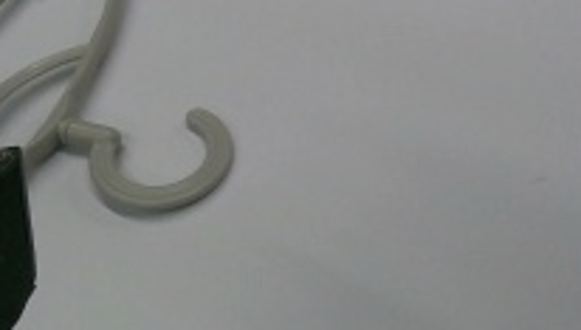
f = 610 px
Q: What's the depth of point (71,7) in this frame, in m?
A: 0.363 meters
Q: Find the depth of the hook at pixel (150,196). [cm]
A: 25.8 centimeters
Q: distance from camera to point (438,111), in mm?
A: 281 millimeters
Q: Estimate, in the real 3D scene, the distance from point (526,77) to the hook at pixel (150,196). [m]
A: 0.181 meters
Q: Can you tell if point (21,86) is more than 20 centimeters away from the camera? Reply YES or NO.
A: YES
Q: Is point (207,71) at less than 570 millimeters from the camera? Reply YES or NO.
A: YES
